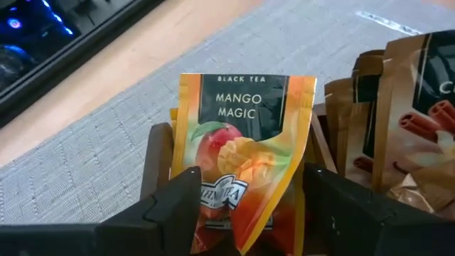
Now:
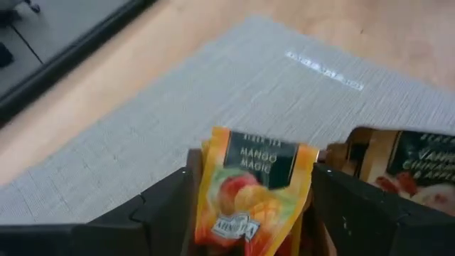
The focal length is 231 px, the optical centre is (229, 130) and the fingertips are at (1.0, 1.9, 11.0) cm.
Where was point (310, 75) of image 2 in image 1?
[388, 34]
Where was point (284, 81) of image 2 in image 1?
[351, 42]
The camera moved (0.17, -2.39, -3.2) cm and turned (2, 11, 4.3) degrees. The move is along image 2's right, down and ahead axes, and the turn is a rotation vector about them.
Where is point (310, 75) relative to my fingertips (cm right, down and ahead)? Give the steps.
In image 1: (388, 34)
Lens distortion: small
With the camera's turn undone = (388, 34) rotated by (-2, -11, -4.3) degrees = (322, 43)
Parallax in y = 43 − 75 = -32 px
Pixels from centre = 43 − 130 = -87 px
Depth = (focal length × move down − pixels from centre × move ahead) ÷ parallax = (231 × (-2.39) − (-87) × (-3.2)) ÷ (-32) = (-552.09 − 278.4) ÷ (-32) = -830.49 ÷ (-32) = 26.0 cm
Right of the camera = (x − centre x) × depth ÷ focal length = (310 − 229) × 26.0 ÷ 231 = 9.1 cm
Down from the camera = (y − centre y) × depth ÷ focal length = (75 − 130) × 26.0 ÷ 231 = -6.2 cm
From the fingertips = (right, down, depth) − fingertips = (9.1, -6.2, 26.0) − (1.0, 1.9, 11.0) = (8.1, -8.1, 15.0) cm
If I closed now, would that point be between the fingertips? no
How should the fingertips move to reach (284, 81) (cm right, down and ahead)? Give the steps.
In image 1: (351, 42)
Lens distortion: small
With the camera's turn undone = (351, 42) rotated by (-2, -11, -4.3) degrees = (292, 51)
Parallax in y = 51 − 81 = -30 px
Pixels from centre = 51 − 130 = -79 px
Depth = (focal length × move down − pixels from centre × move ahead) ÷ parallax = (231 × (-2.39) − (-79) × (-3.2)) ÷ (-30) = (-552.09 − 252.8) ÷ (-30) = -804.89 ÷ (-30) = 26.8 cm
Right of the camera = (x − centre x) × depth ÷ focal length = (284 − 229) × 26.8 ÷ 231 = 6.4 cm
Down from the camera = (y − centre y) × depth ÷ focal length = (81 − 130) × 26.8 ÷ 231 = -5.7 cm
From the fingertips = (right, down, depth) − fingertips = (6.4, -5.7, 26.8) − (1.0, 1.9, 11.0) = (5.4, -7.6, 15.8) cm
If I closed now, would that point be between the fingertips? no
